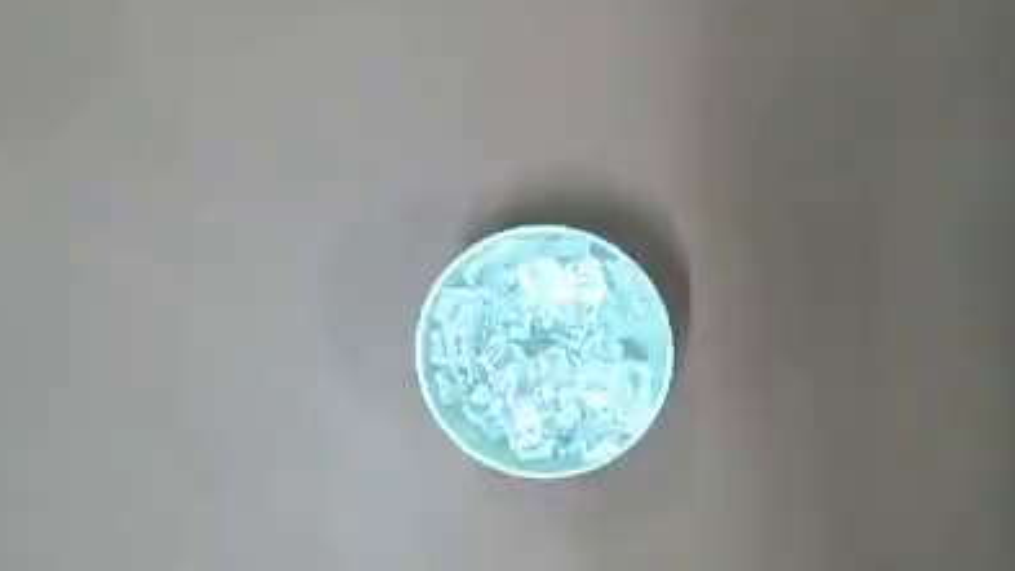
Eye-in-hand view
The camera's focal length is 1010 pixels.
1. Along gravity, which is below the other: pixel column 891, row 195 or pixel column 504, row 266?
Pixel column 891, row 195
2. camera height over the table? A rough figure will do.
Roughly 567 mm
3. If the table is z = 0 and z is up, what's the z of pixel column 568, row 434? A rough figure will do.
Roughly 49 mm
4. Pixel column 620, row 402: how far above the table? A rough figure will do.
Roughly 43 mm
